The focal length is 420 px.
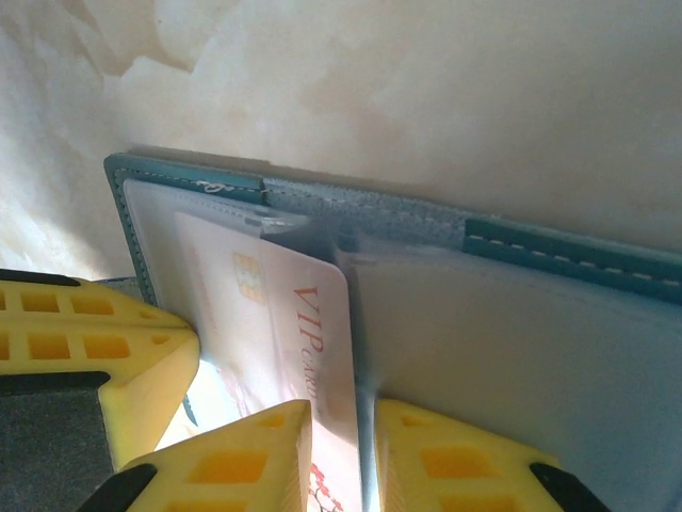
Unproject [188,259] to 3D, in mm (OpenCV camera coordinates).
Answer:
(-39, 0, 107)

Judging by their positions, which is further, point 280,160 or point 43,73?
point 43,73

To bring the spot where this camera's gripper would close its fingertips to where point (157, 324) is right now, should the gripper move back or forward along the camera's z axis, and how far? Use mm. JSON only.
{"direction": "forward", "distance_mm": 24}

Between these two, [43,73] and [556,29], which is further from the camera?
[43,73]

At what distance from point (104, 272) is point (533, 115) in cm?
15.5

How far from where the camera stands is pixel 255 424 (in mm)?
77

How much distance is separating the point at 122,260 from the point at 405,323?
4.38 inches

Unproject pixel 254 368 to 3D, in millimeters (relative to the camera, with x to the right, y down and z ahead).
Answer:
(-23, 28, 109)

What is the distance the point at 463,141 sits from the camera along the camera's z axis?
0.063 metres

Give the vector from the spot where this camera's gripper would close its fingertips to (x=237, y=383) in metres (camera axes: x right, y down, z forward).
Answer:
(-0.030, 0.000, 0.025)

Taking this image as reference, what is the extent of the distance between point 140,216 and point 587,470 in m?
0.117

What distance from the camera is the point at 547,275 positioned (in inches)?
2.47

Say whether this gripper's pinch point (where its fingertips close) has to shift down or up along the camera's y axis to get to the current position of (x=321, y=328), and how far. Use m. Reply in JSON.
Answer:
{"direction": "up", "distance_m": 0.021}

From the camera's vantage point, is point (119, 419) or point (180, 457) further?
point (119, 419)

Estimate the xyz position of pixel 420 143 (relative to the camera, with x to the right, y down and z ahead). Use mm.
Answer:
(13, -19, 67)

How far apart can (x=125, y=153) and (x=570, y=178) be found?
4.20 inches

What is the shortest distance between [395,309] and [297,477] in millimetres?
34

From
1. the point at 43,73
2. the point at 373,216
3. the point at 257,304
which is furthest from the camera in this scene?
the point at 43,73

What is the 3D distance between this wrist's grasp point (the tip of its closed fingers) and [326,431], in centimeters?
1.1

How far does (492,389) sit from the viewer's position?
7.5cm

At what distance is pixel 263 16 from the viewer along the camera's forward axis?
0.072 m

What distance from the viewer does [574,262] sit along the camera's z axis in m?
0.060

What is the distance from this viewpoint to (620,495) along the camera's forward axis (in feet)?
0.226

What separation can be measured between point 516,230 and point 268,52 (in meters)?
0.053

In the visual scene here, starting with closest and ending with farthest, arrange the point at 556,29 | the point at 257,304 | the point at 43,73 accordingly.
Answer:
the point at 556,29
the point at 257,304
the point at 43,73

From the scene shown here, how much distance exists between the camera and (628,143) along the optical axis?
0.052 m

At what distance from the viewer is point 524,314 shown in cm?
6.6
